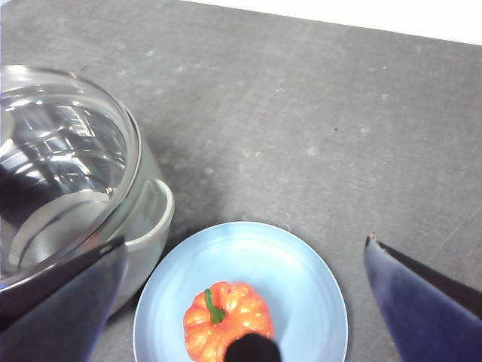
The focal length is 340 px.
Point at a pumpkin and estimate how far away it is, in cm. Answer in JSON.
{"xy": [227, 320], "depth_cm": 28.7}
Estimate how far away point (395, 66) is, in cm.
57.0
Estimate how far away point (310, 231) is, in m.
0.395
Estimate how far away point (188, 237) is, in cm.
39.7
